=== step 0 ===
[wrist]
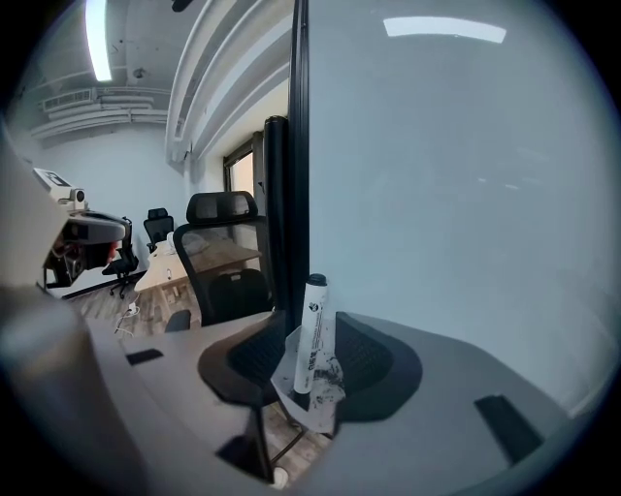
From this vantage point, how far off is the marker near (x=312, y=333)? 0.101 meters
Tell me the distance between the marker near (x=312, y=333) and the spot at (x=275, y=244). 0.079 meters
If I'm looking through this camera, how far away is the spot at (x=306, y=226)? 0.113 meters
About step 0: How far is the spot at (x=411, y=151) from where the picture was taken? 0.064 meters
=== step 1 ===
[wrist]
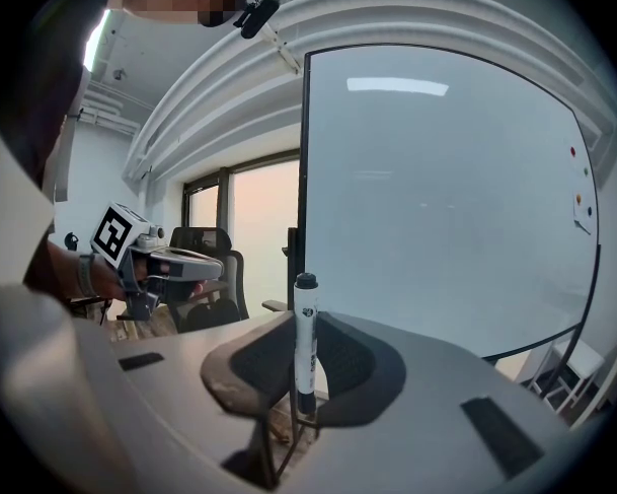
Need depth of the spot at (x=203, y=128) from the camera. 0.945 meters
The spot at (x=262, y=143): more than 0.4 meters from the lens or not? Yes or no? yes
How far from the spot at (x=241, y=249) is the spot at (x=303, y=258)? 1.272 meters
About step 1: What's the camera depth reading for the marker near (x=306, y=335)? 0.106 meters
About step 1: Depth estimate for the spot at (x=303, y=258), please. 0.342 meters
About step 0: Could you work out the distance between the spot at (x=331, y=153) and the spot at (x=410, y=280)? 0.096 meters
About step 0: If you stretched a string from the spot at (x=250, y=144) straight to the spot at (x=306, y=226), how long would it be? 1.677 meters
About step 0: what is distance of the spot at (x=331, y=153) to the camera 0.086 meters
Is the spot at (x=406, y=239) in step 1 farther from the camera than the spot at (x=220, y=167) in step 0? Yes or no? no
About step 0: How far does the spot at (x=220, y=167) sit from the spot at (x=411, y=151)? 2.397 meters
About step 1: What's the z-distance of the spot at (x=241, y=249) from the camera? 1.436 meters
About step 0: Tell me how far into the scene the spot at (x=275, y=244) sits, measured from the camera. 0.126 meters
